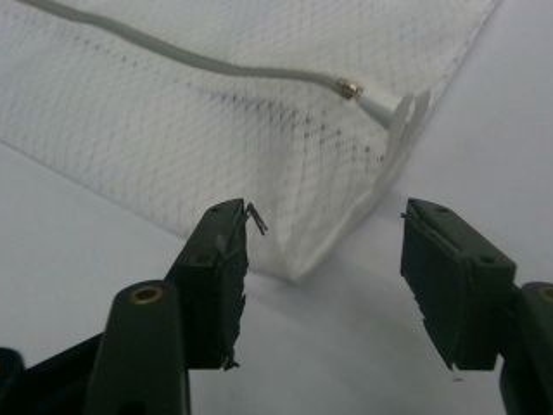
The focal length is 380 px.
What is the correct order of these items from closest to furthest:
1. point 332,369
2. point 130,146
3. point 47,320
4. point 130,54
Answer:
point 332,369, point 47,320, point 130,146, point 130,54

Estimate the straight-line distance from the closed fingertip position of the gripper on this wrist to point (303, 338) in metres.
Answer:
0.041

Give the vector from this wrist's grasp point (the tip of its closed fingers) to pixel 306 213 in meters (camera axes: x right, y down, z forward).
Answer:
(-0.002, -0.004, 0.033)

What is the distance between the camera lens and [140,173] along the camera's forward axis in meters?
0.167

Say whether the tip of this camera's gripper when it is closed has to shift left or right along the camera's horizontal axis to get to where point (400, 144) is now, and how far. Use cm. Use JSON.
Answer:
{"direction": "right", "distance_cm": 3.8}

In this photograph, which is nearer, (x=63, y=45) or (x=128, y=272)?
(x=128, y=272)

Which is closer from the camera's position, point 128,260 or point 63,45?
point 128,260

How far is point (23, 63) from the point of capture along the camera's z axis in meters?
0.212

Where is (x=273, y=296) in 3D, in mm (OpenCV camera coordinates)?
(-1, 32, 136)

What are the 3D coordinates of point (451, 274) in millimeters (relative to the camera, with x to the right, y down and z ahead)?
(35, 13, 73)

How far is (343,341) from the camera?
125 millimetres

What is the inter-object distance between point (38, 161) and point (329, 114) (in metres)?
0.137

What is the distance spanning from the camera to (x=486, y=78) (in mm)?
171

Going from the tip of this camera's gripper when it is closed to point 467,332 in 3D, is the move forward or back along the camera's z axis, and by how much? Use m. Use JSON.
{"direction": "back", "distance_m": 0.042}

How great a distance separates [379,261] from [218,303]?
0.261ft

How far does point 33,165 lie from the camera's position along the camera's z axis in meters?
0.181

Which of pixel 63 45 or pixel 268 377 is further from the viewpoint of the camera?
pixel 63 45

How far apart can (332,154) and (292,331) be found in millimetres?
70

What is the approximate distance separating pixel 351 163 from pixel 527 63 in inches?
4.13

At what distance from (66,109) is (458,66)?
7.60 inches

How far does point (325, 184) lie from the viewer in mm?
149

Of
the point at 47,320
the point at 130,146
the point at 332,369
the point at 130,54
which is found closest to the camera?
the point at 332,369

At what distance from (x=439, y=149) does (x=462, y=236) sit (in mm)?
89

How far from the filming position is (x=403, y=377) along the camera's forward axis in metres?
0.116

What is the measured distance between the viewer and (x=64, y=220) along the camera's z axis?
0.163m

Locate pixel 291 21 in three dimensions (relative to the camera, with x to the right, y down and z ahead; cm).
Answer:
(0.8, -10.1, 20.2)

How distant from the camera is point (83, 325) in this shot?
0.141 metres
